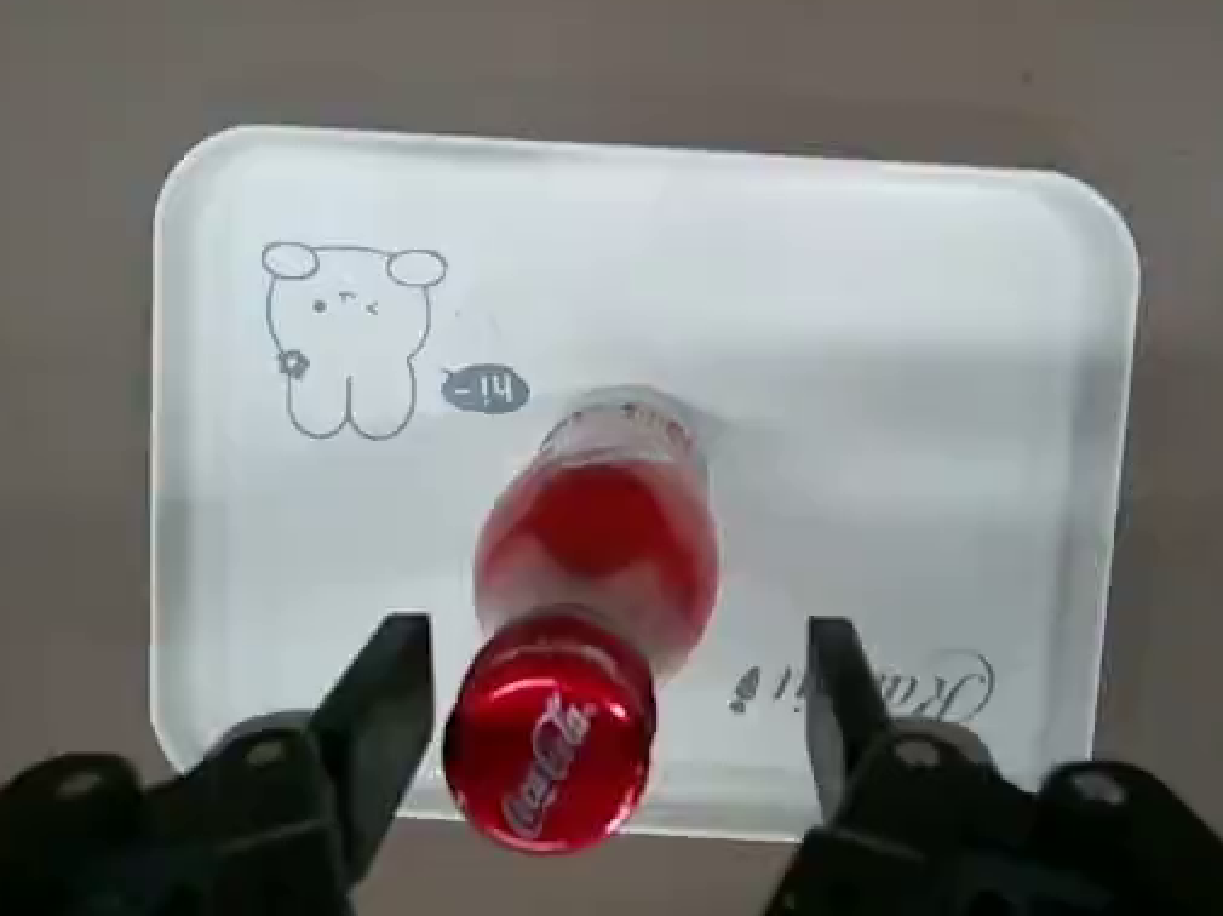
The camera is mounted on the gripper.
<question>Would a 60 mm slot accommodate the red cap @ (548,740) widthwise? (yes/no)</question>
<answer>Yes.</answer>
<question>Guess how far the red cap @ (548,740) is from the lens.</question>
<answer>122 mm.</answer>
